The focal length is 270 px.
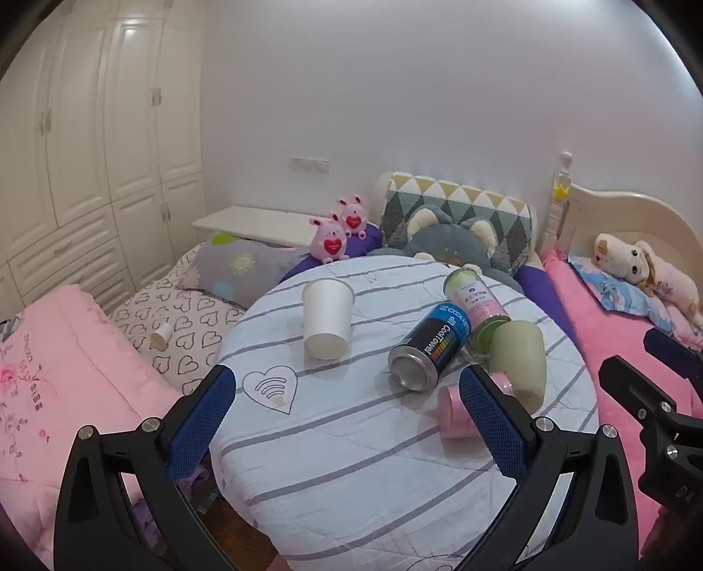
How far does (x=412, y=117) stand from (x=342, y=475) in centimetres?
131.4

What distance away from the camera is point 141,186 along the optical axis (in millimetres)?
1241

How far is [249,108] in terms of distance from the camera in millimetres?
1307

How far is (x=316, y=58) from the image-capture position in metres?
1.029

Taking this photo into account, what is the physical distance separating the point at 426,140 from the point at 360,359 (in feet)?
3.724

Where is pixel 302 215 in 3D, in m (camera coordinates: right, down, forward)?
(-0.253, -0.421, 1.517)

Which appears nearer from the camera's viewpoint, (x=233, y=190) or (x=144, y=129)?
(x=144, y=129)

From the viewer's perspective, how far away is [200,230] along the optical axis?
1439mm

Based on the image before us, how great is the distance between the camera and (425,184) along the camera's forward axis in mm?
1089

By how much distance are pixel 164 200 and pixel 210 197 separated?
383 mm

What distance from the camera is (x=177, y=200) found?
1.549m

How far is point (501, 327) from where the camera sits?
295 millimetres

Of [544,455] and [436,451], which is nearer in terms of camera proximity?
[544,455]

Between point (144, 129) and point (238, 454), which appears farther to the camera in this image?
point (144, 129)

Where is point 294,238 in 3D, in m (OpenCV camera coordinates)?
(-0.237, -0.231, 1.224)

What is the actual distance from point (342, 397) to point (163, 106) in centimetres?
192.5

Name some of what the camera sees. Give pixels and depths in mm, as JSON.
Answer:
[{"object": "striped table", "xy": [351, 460], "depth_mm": 211}]

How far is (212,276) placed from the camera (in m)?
1.105
